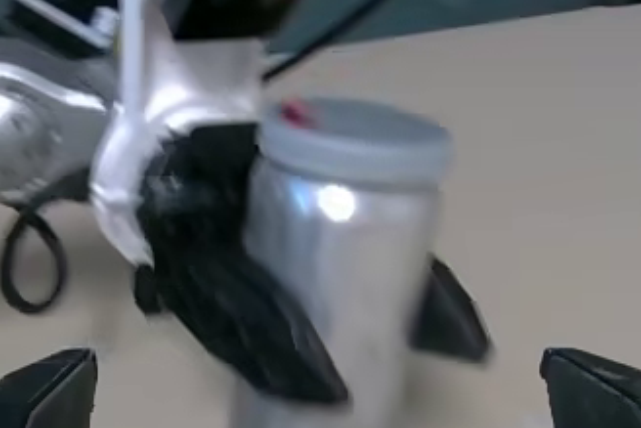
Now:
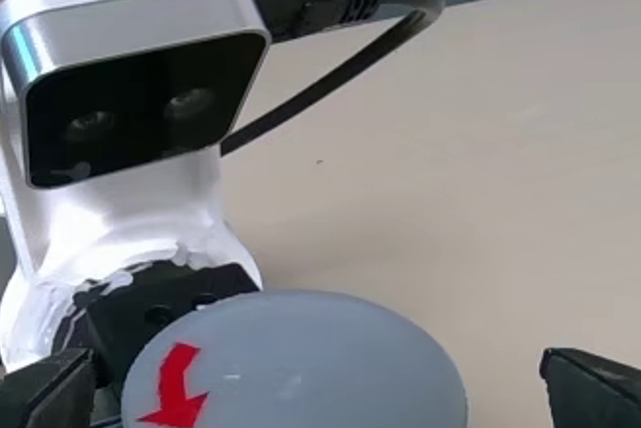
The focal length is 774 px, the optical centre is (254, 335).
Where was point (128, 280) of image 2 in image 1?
[188, 129]
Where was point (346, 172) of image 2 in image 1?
hidden
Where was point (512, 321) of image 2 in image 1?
[459, 258]
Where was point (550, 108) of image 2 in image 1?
[488, 111]
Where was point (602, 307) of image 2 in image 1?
[531, 248]
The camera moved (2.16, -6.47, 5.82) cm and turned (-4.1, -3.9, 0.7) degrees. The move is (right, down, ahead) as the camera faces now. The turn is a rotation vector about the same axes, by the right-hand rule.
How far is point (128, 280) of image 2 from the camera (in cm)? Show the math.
In image 1: (188, 129)
Lens distortion: small
Corrected for the turn = (188, 129) rotated by (4.1, 3.9, -0.7) degrees = (237, 70)
Disparity in y = 70 - 280 = -210 px
Pixels from centre = 70 - 335 = -265 px
Depth = (focal length * move down - pixels from centre * move ahead) / disparity = (774 * (-6.47) - (-265) * 5.82) / (-210) = (-5007.78 - (-1542.3)) / (-210) = -3465.48 / (-210) = 16.5 cm
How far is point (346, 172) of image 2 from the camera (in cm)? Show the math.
In image 1: hidden, so can't triangulate
Estimated depth ≈ 46.3 cm
